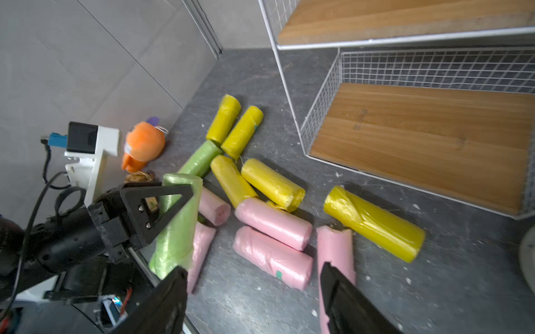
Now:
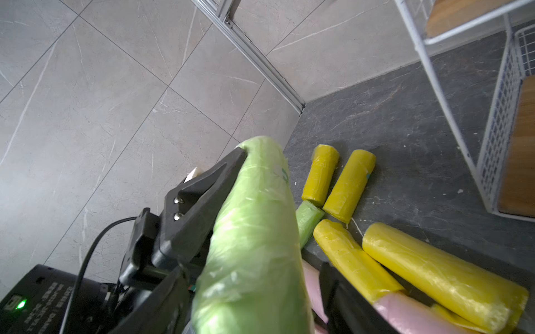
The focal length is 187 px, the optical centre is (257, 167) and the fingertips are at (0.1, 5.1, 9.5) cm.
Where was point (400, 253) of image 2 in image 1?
[259, 175]
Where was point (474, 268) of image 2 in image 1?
[288, 181]
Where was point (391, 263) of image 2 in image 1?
[254, 181]
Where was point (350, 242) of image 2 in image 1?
[234, 170]
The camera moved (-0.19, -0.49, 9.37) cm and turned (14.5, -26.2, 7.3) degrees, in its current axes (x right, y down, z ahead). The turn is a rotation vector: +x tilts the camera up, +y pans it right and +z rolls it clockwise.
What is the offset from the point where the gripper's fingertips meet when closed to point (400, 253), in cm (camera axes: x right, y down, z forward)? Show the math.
Same point in image 1: (259, 175)
Lens distortion: small
With the camera's turn undone = (259, 175) rotated by (-14.5, 26.2, -7.3) degrees = (359, 222)
Disparity in x = 359 - 400 = -41 px
Pixels from centre = 359 - 257 = 102 px
Depth = (focal length × move right - pixels from centre × move ahead) / disparity = (187 × (-0.19) - 102 × 9.37) / (-41) = (-35.53 - 955.74) / (-41) = -991.27 / (-41) = 24.2 cm
Right of the camera ≈ 18.6 cm
Down from the camera ≈ 10.5 cm
From the fingertips = (right, down, depth) - fingertips = (18.6, 10.5, 24.2) - (0.1, 5.1, 9.5) = (18.5, 5.4, 14.7) cm
Is that point where the fingertips would close? no
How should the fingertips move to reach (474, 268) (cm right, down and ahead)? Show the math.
Same point in image 1: (288, 181)
Lens distortion: small
With the camera's turn undone = (288, 181) rotated by (-14.5, 26.2, -7.3) degrees = (402, 228)
Disparity in x = 402 - 474 = -72 px
Pixels from centre = 402 - 257 = 145 px
Depth = (focal length × move right - pixels from centre × move ahead) / disparity = (187 × (-0.19) - 145 × 9.37) / (-72) = (-35.53 - 1358.65) / (-72) = -1394.18 / (-72) = 19.4 cm
Right of the camera ≈ 22.5 cm
Down from the camera ≈ 9.7 cm
From the fingertips = (right, down, depth) - fingertips = (22.5, 9.7, 19.4) - (0.1, 5.1, 9.5) = (22.4, 4.6, 9.9) cm
Is that point where the fingertips would close? no
